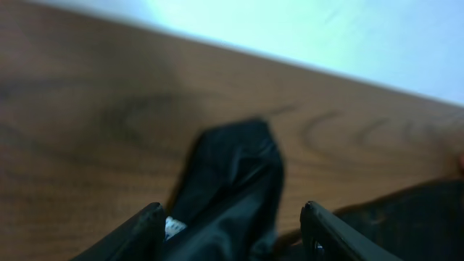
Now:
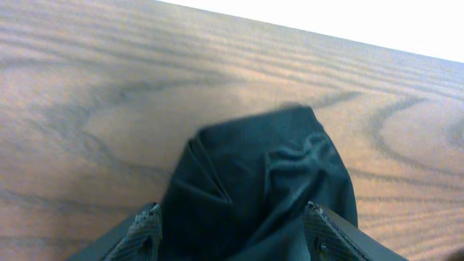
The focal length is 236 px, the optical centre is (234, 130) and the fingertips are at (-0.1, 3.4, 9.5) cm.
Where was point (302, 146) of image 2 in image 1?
[259, 145]
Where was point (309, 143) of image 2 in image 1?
[263, 144]
